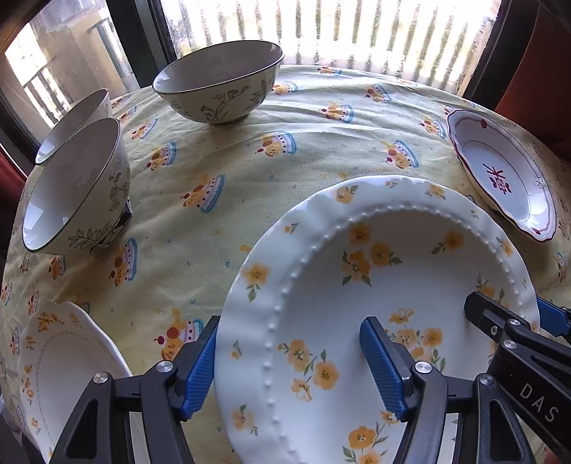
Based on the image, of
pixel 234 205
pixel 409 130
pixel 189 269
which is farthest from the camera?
pixel 409 130

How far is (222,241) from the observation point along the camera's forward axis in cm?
16.6

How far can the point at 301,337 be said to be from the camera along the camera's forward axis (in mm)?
109

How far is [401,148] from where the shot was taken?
0.670ft

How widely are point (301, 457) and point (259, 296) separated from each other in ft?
0.260

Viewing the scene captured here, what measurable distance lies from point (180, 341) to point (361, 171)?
192 mm

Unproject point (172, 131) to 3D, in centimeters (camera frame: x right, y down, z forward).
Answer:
(-12.7, -11.7, 23.0)

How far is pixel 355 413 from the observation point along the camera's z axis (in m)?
0.096

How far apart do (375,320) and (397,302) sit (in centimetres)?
2.6

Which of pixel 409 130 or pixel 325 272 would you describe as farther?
pixel 409 130

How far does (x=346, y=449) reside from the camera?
8.2cm

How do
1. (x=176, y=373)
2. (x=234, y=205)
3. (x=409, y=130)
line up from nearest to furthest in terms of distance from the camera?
1. (x=176, y=373)
2. (x=234, y=205)
3. (x=409, y=130)

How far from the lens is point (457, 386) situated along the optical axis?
2.25 inches

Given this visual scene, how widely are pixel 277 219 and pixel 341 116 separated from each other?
0.142 m

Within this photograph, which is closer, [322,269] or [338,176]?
[322,269]

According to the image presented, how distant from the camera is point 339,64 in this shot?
1539mm

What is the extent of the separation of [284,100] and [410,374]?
0.273 meters

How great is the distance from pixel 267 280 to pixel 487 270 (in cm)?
14.3

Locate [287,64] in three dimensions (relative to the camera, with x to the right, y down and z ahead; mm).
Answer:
(5, -1381, 1590)

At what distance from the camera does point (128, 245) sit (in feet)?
0.542

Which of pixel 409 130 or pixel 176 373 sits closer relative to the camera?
pixel 176 373

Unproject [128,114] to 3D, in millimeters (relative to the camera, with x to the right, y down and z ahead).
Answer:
(-234, -183, 266)

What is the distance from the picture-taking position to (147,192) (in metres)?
0.192
